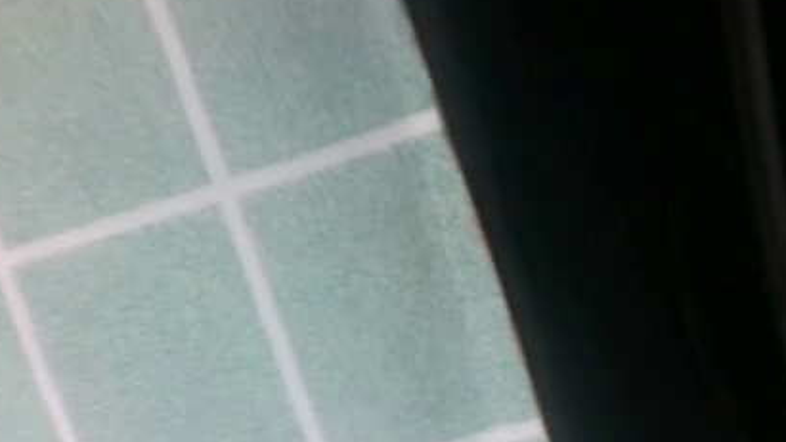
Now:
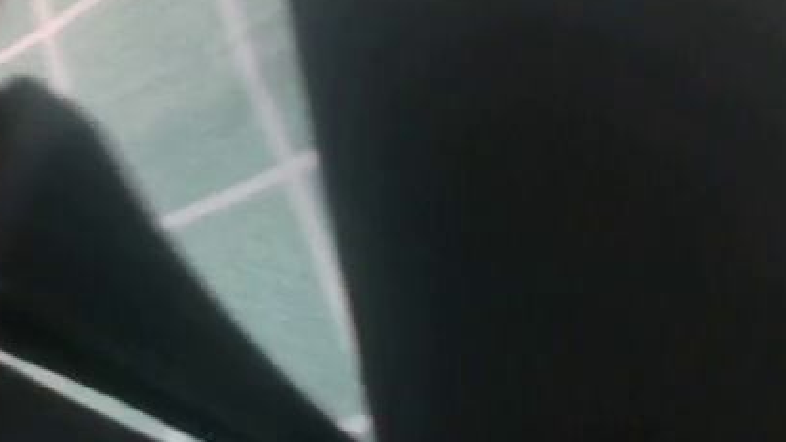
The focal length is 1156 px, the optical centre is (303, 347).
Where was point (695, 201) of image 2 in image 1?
out of view
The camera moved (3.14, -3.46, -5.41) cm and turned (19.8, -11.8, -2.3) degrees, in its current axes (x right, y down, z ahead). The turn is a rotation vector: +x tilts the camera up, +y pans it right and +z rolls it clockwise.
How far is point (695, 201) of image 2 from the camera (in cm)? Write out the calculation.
Match in image 1: out of view, so can't triangulate
Depth ≈ 18.6 cm
